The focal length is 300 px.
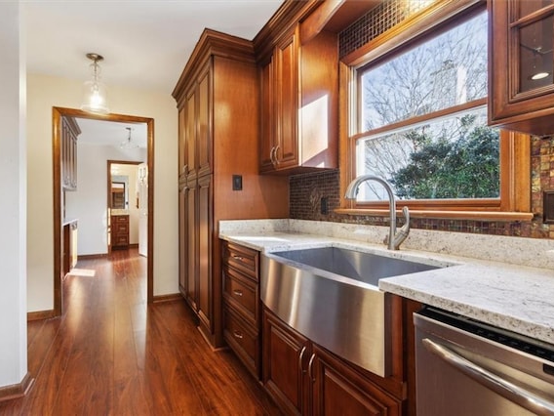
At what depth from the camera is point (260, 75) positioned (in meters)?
2.44

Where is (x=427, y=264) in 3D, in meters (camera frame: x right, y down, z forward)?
(0.65, 0.24, 1.33)

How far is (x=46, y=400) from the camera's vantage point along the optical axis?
1.69 metres

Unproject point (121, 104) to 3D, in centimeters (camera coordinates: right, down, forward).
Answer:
(-177, -117, 338)

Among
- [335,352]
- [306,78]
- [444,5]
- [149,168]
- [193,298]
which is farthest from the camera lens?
[149,168]

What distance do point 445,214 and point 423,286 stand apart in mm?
740

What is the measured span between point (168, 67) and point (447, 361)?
3161 mm

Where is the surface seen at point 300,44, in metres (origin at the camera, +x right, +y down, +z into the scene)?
(0.16, -1.09, 2.01)

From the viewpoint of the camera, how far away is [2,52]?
169 cm

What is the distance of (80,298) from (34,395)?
2.04 meters

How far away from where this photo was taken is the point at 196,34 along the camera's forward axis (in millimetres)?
2359

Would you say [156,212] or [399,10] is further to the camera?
[156,212]

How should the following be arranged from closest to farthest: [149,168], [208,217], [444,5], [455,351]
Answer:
[455,351]
[444,5]
[208,217]
[149,168]

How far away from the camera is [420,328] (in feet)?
2.65

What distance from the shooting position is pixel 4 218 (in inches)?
66.8

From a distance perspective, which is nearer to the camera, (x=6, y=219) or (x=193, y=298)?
(x=6, y=219)

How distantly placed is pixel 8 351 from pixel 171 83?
8.99 ft

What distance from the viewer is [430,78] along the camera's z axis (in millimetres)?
1704

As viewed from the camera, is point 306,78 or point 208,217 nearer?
point 306,78

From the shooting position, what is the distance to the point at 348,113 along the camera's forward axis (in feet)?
7.02

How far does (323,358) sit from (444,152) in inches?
48.1

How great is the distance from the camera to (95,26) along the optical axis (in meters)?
2.23

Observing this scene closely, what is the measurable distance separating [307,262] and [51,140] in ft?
9.73
